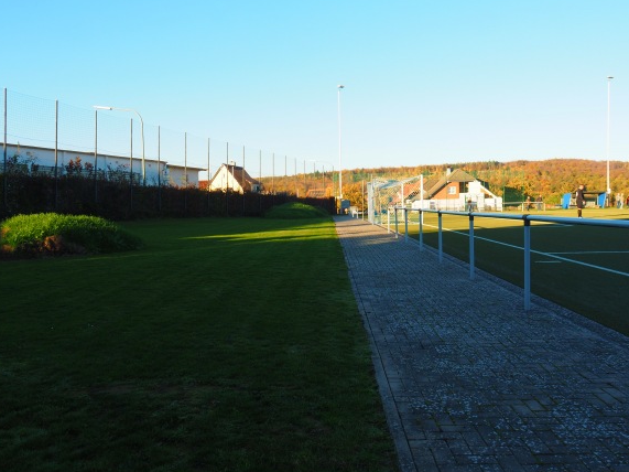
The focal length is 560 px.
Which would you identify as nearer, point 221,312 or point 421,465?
point 421,465

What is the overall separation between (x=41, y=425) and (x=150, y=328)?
2.37m

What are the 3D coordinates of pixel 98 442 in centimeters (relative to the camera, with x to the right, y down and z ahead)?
(-107, 102, 276)

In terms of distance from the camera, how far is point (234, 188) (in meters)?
40.0

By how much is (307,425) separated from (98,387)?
152 cm

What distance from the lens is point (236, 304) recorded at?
6602 mm

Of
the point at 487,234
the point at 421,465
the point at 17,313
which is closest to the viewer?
the point at 421,465

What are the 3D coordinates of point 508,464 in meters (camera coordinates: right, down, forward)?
(0.87, 1.03, 2.51)

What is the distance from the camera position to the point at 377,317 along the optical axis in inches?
234

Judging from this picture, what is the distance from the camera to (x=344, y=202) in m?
59.5

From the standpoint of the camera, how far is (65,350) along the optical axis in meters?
4.53

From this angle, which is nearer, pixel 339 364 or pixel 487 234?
pixel 339 364

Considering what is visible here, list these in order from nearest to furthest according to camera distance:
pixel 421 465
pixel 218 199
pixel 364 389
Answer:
pixel 421 465, pixel 364 389, pixel 218 199

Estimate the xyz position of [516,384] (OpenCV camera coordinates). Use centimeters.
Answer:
(132, 97, 365)

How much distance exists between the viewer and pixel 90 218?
44.4 feet

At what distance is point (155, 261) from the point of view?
36.7 ft

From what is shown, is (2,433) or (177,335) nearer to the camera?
(2,433)

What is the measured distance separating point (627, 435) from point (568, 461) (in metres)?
0.50

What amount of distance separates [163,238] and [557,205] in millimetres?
57909

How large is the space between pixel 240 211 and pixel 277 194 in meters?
8.14

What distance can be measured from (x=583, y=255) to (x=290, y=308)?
8937 mm

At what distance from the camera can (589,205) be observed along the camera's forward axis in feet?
202

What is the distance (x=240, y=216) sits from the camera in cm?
4060
